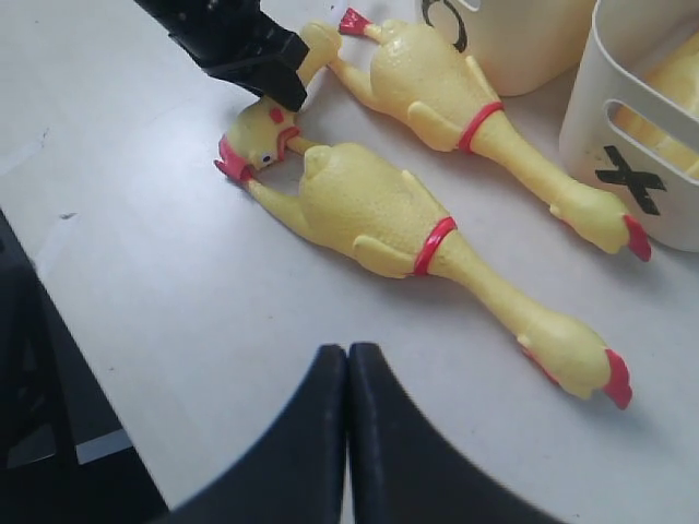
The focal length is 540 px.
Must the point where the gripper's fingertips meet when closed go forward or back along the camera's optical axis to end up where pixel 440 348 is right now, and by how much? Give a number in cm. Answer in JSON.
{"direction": "forward", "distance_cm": 29.2}

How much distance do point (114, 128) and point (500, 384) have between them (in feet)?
1.43

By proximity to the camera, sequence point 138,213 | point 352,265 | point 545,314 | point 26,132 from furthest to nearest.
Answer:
point 26,132 → point 138,213 → point 352,265 → point 545,314

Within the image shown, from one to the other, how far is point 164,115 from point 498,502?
0.54m

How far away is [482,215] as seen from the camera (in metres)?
0.45

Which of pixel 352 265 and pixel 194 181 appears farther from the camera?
pixel 194 181

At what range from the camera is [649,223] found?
410mm

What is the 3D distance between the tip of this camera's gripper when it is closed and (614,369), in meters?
0.28

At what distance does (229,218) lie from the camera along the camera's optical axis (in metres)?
0.48

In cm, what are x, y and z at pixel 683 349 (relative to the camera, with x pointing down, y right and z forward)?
(7.9, 24.1, 39.0)

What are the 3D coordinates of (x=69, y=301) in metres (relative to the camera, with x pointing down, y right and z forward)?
(0.054, -0.241, 0.470)

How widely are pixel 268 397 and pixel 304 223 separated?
140mm

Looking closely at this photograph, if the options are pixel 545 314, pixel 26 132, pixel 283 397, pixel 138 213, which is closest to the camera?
pixel 545 314

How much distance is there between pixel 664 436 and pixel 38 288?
1.693 feet

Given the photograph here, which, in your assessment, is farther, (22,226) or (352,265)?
(22,226)

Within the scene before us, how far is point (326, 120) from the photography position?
0.52 m

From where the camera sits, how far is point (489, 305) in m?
0.39

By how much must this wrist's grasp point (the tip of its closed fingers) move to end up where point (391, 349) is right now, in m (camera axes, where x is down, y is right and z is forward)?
(0.054, 0.034, 0.297)

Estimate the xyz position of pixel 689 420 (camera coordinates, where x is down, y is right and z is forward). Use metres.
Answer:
(0.124, 0.233, 0.371)

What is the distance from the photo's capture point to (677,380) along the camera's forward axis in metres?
0.38

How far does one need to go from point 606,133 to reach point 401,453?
0.36 metres

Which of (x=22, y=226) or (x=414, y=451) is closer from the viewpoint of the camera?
(x=414, y=451)

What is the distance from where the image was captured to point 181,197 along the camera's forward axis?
0.50 meters

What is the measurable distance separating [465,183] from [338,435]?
405mm

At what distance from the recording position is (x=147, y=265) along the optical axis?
47.5cm

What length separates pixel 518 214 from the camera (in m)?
0.45

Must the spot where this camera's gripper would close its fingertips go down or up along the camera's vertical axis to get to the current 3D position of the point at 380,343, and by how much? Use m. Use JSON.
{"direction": "down", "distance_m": 0.049}
